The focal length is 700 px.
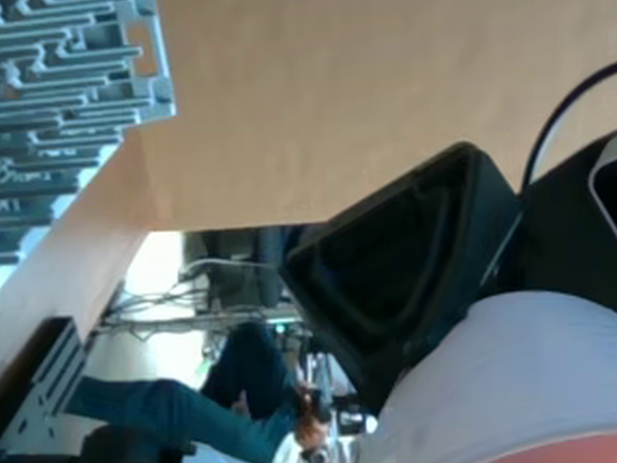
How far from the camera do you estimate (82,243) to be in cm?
74.3

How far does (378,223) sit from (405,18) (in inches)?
29.61

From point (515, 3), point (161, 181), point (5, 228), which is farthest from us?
point (161, 181)

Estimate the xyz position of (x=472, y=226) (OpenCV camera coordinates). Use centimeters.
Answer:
(3.6, -0.1, 15.8)

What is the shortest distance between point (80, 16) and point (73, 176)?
5.28 inches

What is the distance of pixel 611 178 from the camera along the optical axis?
0.188 metres

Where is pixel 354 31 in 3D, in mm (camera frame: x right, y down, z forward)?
(56, -251, 885)

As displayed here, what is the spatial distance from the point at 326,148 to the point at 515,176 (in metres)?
0.253

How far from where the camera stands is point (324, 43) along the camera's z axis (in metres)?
0.893

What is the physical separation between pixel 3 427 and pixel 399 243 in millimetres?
468

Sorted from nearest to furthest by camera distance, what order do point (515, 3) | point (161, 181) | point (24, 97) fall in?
point (24, 97) < point (515, 3) < point (161, 181)

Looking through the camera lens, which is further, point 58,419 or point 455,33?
point 455,33

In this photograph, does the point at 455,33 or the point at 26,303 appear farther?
the point at 455,33

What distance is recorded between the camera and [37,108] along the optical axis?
1.857 feet

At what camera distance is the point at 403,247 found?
0.170 meters

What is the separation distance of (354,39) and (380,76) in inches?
2.25

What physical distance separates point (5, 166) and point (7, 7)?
0.142 metres

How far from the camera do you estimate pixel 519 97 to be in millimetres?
911

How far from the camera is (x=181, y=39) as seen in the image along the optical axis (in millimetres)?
897

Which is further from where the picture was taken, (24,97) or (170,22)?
(170,22)

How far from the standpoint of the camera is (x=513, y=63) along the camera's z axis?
89.4 cm

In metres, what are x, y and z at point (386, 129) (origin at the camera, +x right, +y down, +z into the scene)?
(0.102, -0.134, 0.936)

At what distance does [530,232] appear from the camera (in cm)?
20.6
